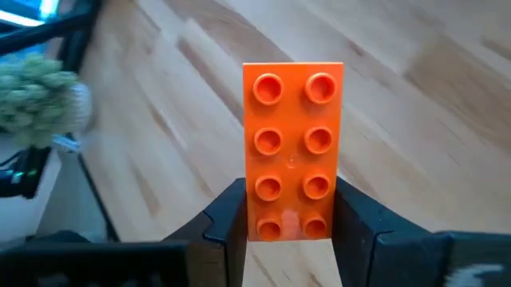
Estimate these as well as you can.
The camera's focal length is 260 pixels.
Determine the length of the orange block at pixel (293, 150).
=> My estimate is 6.1 cm.
Please tell me the depth of the orange block at pixel (293, 150) as seen from the camera.
=> Roughly 8.5 cm.
Does the orange block at pixel (293, 150) measure wider than 1 cm across?
=> Yep
